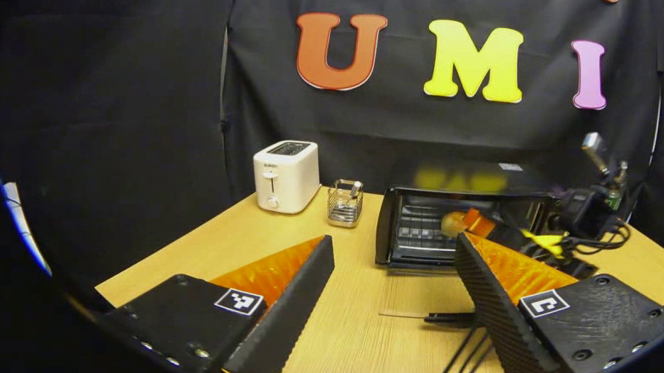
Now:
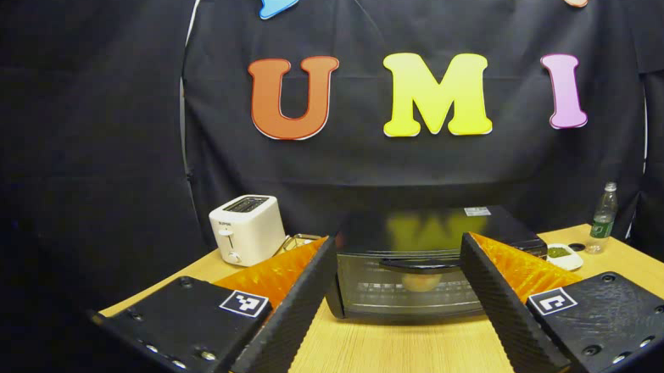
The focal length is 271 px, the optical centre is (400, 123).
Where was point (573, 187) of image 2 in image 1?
[588, 162]
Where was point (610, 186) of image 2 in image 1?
[623, 164]
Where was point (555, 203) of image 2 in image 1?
[571, 173]
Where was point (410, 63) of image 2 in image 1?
[453, 29]
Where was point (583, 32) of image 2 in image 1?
[611, 25]
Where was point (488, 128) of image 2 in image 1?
[517, 98]
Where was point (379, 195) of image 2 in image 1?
[412, 149]
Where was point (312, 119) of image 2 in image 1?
[357, 71]
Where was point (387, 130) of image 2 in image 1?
[427, 88]
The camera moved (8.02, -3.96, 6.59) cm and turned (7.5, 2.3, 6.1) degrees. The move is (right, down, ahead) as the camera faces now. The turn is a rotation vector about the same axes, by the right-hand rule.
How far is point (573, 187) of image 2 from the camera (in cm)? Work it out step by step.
Match in image 1: (588, 162)
Lens distortion: too large to triangulate
Estimated depth: about 76.7 cm
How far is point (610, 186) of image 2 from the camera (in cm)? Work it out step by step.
Match in image 1: (623, 164)
Lens distortion: too large to triangulate
Estimated depth: about 46.7 cm
